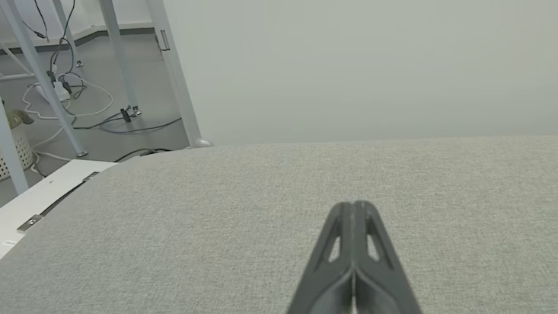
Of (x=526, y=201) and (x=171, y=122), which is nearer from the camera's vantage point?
(x=526, y=201)

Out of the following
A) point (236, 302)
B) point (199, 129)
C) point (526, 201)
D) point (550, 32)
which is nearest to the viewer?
point (236, 302)

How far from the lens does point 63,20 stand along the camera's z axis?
2397 mm

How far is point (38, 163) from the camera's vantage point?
4.577 ft

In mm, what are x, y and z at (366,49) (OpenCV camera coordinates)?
(150, -183, 632)

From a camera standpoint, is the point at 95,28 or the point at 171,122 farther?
the point at 95,28

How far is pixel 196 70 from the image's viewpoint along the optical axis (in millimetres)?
727

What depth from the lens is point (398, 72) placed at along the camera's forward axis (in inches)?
25.13

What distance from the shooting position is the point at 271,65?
0.69 meters

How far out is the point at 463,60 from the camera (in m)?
0.60

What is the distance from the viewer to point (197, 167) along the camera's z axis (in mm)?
465

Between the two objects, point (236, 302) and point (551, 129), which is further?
point (551, 129)

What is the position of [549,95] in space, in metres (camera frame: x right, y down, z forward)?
(0.476, -0.112, 0.595)

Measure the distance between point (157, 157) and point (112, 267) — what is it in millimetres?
222

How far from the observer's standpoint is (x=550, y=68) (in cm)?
57.3

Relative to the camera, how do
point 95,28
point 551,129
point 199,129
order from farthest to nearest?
point 95,28 > point 199,129 > point 551,129

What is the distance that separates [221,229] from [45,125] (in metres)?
1.62

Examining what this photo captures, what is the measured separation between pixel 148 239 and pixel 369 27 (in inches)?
18.56

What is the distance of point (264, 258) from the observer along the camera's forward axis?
30.0 centimetres

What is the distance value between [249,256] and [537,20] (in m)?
0.58

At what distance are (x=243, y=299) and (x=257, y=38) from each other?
501 millimetres

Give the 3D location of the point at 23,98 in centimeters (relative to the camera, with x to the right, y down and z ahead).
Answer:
(-125.4, -28.3, 204.5)

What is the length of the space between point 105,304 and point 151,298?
0.04m
